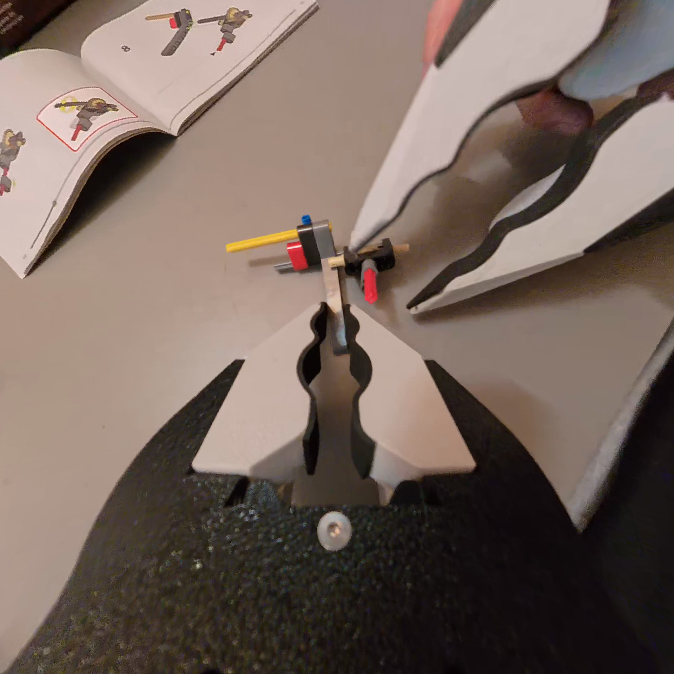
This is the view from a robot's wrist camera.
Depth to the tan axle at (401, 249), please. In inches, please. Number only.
5.7

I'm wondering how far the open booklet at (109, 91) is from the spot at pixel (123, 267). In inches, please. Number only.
4.7

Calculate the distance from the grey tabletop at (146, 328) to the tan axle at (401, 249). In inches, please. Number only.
5.8

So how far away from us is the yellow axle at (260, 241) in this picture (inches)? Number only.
5.6

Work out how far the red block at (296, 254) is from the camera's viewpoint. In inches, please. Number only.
5.7

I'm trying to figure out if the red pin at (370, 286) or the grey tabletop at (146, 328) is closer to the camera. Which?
red pin

